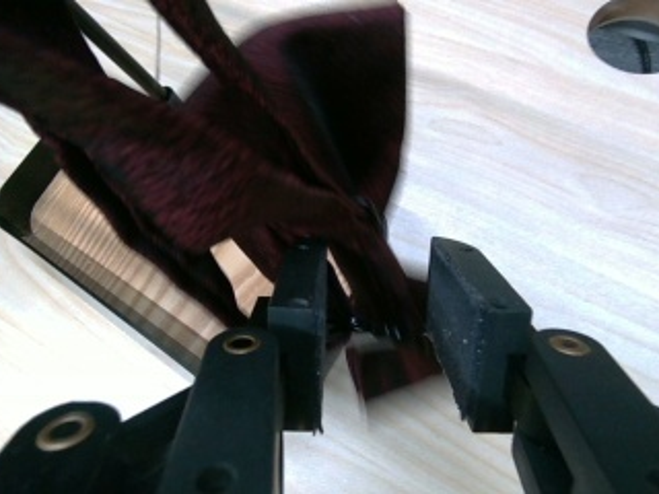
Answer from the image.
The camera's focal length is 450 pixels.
what is distance of pixel (x=419, y=194) to the camera

21.7 centimeters

Camera-to-pixel (x=472, y=239) range?

20.4 centimeters

At what distance from the camera does pixel (x=106, y=23) appear?

31.2 centimeters

Depth to pixel (x=309, y=387), please.

7.7 centimeters

